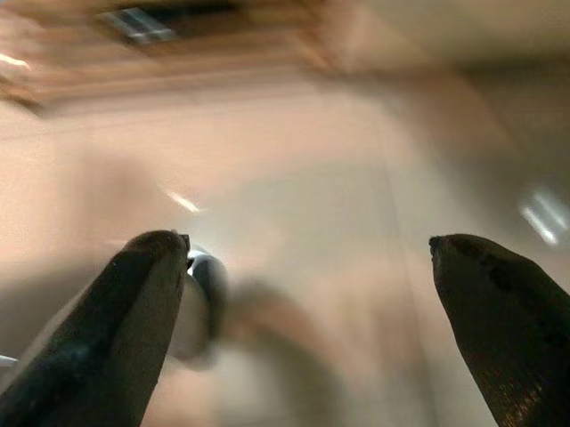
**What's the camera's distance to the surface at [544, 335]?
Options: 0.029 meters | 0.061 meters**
0.061 meters

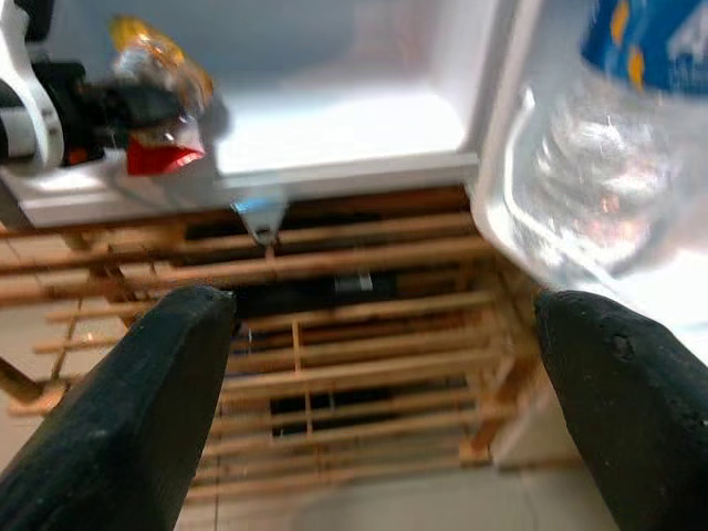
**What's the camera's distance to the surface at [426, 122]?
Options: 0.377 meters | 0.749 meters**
0.377 meters

